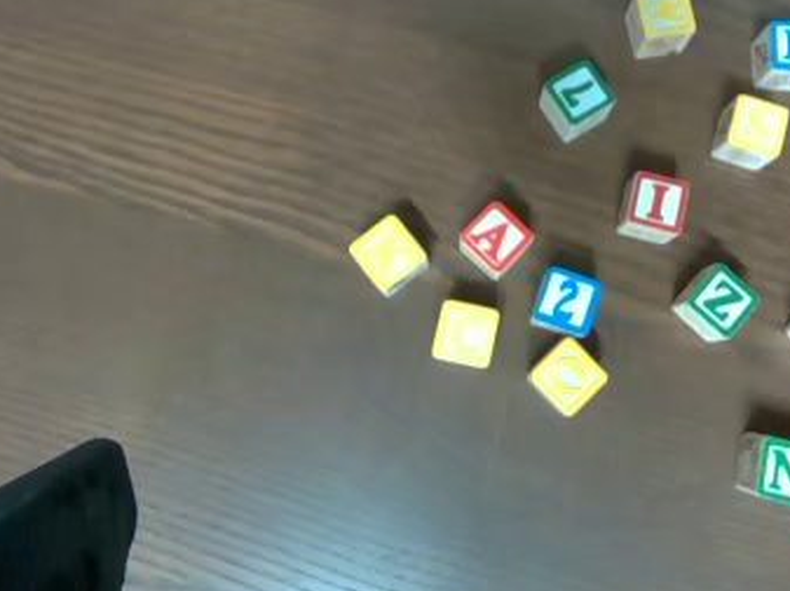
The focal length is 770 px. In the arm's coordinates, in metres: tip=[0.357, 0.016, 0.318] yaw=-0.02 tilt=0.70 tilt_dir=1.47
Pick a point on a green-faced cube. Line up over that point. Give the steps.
Green-faced cube: at (713, 308)
Going straight down, the gripper lands at: (451, 423)
Gap right in the image ≈ 0.136 m
Gap up in the image ≈ 0.060 m
Image right, in the arm's axes = (cos(yaw), sin(yaw)) = (cos(-0.02), sin(-0.02)) = (1.000, -0.020)
Image up, in the arm's axes = (-sin(yaw), cos(yaw)) = (0.020, 1.000)
Move = gap right · image right + gap up · image up = 0.136 · (1.000, -0.020) + 0.060 · (0.020, 1.000) = (0.137, 0.057) m
Goal = tip + move = (0.357, 0.016) + (0.137, 0.057) = (0.494, 0.073) m
Distance to move = √(0.137² + 0.057²) = 0.148 m
Lined up already (within 0.02 m)? 0.148 ≥ 0.02, so no
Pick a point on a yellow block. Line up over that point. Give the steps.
Yellow block: at (568, 376)
Going straight down, the gripper lands at: (451, 423)
Gap right in the image ≈ 0.060 m
Gap up in the image ≈ 0.024 m
Image right, in the arm's axes = (cos(yaw), sin(yaw)) = (cos(-0.02), sin(-0.02)) = (1.000, -0.020)
Image up, in the arm's axes = (-sin(yaw), cos(yaw)) = (0.020, 1.000)
Move = gap right · image right + gap up · image up = 0.060 · (1.000, -0.020) + 0.024 · (0.020, 1.000) = (0.060, 0.023) m
Goal = tip + move = (0.357, 0.016) + (0.060, 0.023) = (0.417, 0.039) m
Distance to move = √(0.060² + 0.023²) = 0.064 m
Lined up already (within 0.02 m)? 0.064 ≥ 0.02, so no
